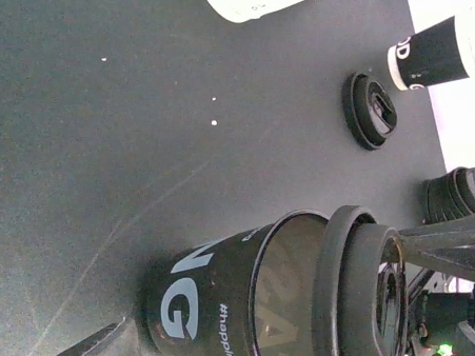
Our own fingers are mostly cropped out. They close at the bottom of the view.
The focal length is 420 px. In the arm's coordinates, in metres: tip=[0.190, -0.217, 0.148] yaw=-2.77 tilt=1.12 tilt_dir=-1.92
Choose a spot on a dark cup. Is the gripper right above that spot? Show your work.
Dark cup: at (231, 304)
Spot straight below the gripper: (35, 336)
Offset right in the picture ≈ 0.040 m
Offset up in the picture ≈ 0.014 m
Picture right, in the arm's axes = (cos(yaw), sin(yaw)) = (cos(-2.77), sin(-2.77)) = (-0.932, -0.363)
Picture up, in the arm's axes = (-sin(yaw), cos(yaw)) = (0.363, -0.932)
Move = offset right * picture right + offset up * picture up = 0.040 * (-0.932, -0.363) + 0.014 * (0.363, -0.932) = (-0.032, -0.028) m
Target = tip + move = (0.190, -0.217) + (-0.032, -0.028) = (0.158, -0.245) m
Distance to move = sqrt((-0.032)^2 + (-0.028)^2) = 0.043 m
Lined up (within 0.02 m)? 0.043 >= 0.02, so no
